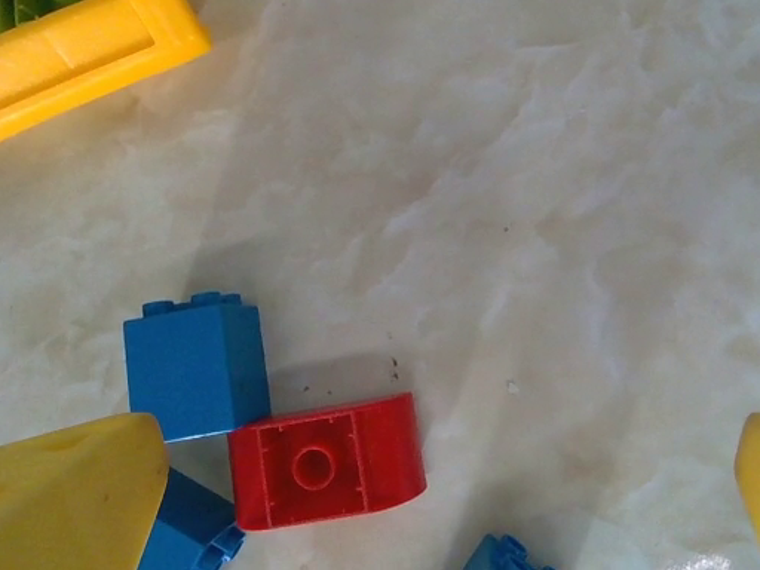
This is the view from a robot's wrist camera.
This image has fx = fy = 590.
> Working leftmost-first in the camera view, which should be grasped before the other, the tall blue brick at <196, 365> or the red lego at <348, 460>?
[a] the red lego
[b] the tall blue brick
b
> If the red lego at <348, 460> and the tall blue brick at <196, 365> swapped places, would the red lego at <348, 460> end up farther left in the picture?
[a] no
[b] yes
b
